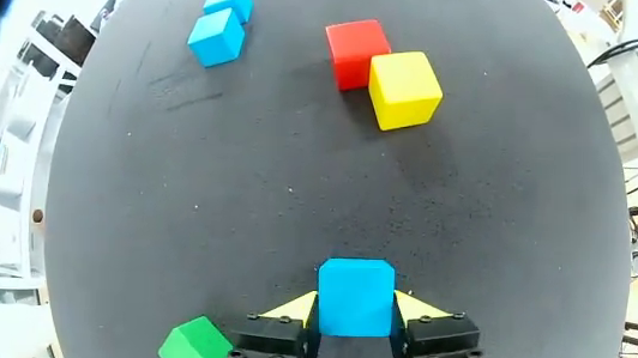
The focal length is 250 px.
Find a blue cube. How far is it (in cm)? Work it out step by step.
Position in the image: (357, 286)
Edges: (317, 296), (393, 298)
Apparent span = √((393 - 317)² + (298 - 296)²) = 76 px
Real span ≈ 3.0 cm
Depth = focal length · real span / apparent span = 250 · 3.0 / 76 = 9.9 cm
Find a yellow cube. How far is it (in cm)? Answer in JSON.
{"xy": [405, 91], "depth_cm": 11.0}
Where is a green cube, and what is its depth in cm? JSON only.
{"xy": [194, 349], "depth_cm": 9.3}
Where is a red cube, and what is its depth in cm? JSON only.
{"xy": [357, 41], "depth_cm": 11.7}
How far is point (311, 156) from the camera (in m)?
0.137
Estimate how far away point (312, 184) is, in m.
0.135
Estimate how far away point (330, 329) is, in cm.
9.3
